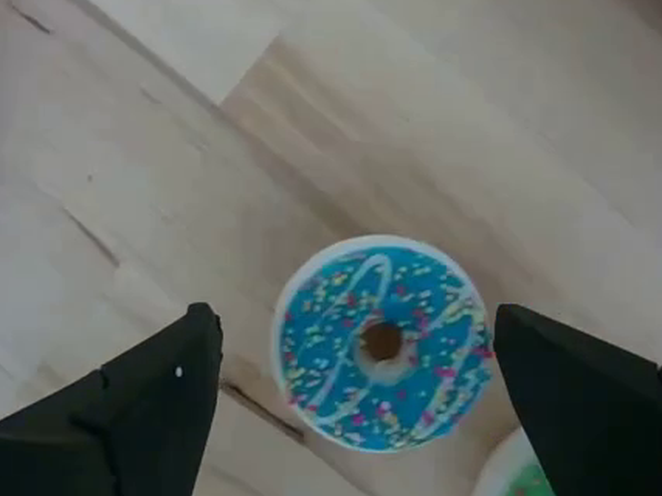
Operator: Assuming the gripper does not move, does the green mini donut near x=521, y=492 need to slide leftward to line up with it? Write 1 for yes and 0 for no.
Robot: 1
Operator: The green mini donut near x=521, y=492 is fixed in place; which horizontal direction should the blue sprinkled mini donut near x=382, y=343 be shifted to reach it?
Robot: Right
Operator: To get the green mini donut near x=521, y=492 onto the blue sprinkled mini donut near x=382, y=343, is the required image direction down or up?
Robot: Up
